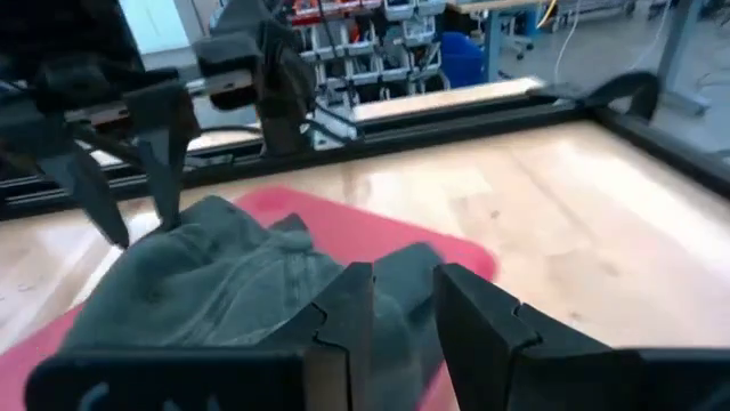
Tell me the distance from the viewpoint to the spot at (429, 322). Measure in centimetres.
15.5 centimetres.

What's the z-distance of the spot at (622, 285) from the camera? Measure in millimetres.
245 millimetres.

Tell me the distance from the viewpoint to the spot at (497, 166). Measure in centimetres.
39.0 centimetres.

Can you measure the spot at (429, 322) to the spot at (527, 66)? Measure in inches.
131.2 inches.

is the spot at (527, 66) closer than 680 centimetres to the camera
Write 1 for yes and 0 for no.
1

